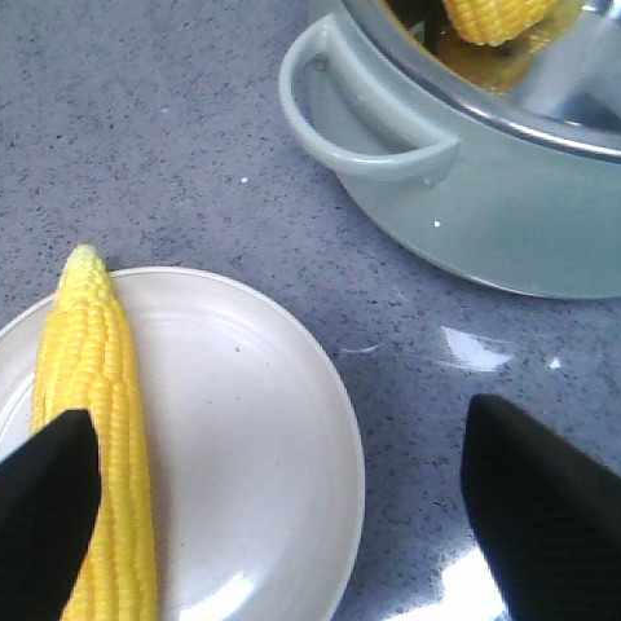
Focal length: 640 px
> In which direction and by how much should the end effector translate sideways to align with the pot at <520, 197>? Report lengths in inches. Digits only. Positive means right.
+3.5
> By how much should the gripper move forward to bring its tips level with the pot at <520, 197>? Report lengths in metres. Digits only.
0.121
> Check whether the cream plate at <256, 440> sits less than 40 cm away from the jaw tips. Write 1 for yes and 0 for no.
1
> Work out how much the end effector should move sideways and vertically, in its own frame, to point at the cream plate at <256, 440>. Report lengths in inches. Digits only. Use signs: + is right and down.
[-0.3, +4.2]
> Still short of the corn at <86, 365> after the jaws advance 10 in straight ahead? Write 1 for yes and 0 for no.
0
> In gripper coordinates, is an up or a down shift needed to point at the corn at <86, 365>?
down
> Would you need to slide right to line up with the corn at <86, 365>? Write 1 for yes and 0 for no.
0
